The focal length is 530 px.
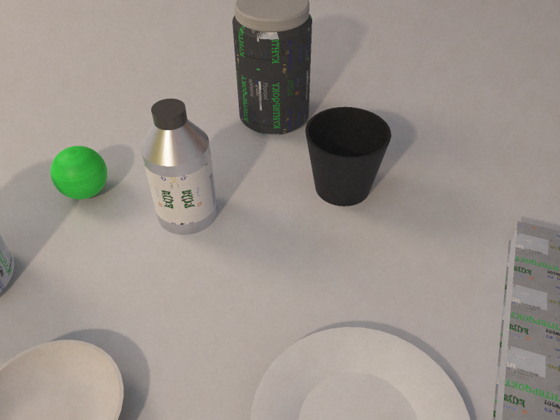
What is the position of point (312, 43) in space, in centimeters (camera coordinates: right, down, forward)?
(5.0, -25.4, 81.8)

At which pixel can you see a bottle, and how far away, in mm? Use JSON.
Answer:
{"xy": [179, 170], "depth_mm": 483}

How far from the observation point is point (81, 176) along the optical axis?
0.544 metres

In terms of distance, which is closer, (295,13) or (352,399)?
(352,399)

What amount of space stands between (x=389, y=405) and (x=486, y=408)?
0.248 feet

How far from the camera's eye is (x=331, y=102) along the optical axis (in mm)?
707

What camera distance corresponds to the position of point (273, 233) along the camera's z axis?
1.784 ft

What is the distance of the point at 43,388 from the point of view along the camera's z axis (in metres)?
0.424

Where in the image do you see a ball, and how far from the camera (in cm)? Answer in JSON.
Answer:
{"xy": [78, 172], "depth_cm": 54.2}

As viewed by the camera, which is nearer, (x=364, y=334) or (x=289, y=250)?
(x=364, y=334)

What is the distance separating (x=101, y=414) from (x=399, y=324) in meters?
0.253

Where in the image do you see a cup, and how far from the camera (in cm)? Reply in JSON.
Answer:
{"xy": [346, 141], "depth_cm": 58.7}

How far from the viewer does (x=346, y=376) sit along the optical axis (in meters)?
0.429

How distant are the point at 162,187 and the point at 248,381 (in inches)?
7.59

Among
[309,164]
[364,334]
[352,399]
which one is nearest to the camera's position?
[352,399]

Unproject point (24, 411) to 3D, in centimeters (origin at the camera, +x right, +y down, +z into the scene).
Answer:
(-19.7, 15.5, 41.1)

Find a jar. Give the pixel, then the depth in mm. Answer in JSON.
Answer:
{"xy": [273, 64], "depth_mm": 582}

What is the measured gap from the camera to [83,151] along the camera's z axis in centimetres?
55.3

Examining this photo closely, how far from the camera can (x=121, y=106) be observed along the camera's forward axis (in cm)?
70.5

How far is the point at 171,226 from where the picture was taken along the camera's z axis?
0.538m
